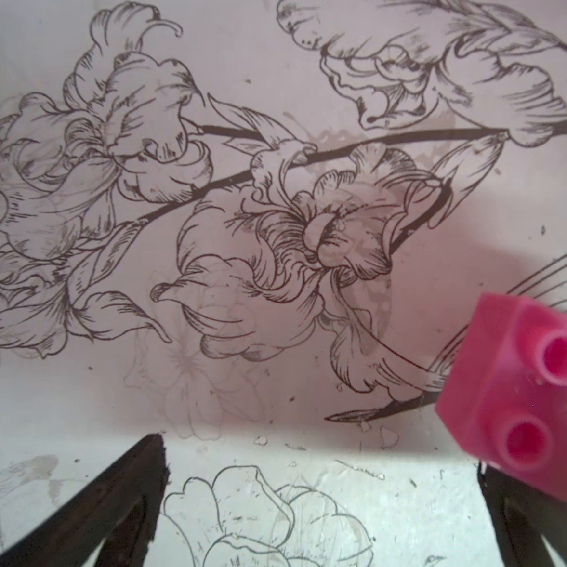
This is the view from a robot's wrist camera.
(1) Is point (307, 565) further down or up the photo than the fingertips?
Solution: down
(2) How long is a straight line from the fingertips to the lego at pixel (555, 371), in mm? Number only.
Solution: 65
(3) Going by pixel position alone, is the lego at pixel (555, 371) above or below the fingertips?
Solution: above
